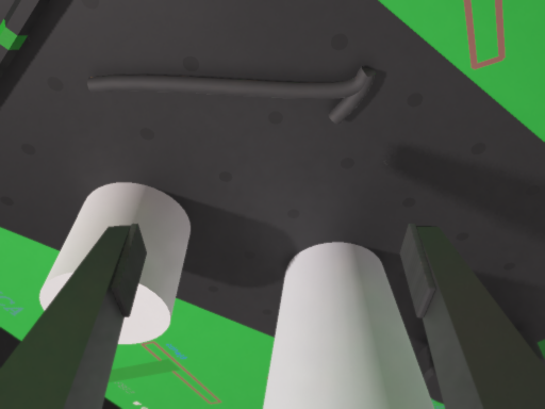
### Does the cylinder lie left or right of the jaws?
left

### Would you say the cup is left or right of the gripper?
right

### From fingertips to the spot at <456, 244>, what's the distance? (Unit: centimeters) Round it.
17

